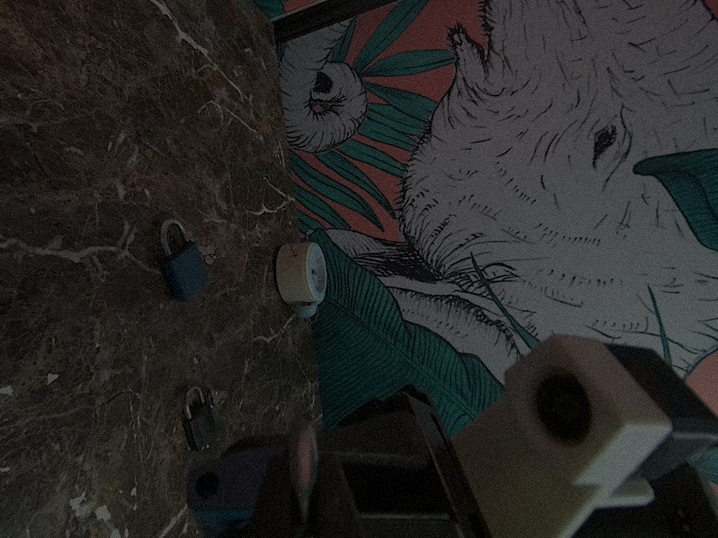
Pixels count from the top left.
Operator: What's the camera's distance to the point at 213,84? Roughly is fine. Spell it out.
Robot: Four hundred sixty-six millimetres
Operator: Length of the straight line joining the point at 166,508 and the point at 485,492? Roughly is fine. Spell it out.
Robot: Two hundred eighty-three millimetres
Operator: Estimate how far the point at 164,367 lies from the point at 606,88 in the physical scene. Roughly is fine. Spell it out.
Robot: Seven hundred millimetres
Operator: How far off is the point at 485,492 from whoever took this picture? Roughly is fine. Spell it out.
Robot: One hundred seventy millimetres
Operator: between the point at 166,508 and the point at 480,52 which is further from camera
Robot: The point at 480,52
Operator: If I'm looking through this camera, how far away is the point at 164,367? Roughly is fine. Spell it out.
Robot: Three hundred forty-two millimetres
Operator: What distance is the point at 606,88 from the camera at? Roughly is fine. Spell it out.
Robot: Six hundred forty-seven millimetres
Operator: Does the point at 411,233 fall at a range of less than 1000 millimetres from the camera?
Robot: Yes
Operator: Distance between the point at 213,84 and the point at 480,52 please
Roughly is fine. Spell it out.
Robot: Four hundred fifty-one millimetres
